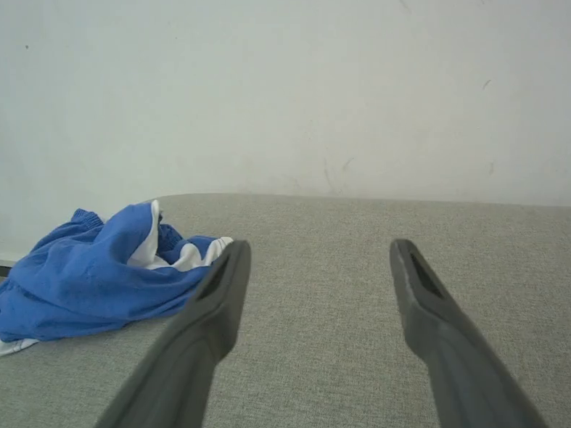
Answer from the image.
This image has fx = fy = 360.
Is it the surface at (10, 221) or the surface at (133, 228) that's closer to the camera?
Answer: the surface at (133, 228)
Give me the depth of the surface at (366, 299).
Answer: 29.8 centimeters
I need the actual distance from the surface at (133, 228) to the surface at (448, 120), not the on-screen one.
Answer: 42.0 centimeters
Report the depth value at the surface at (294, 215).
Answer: 44.8 centimeters
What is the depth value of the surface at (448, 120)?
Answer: 47.9 centimeters
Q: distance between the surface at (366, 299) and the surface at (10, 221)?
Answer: 94.8 centimeters
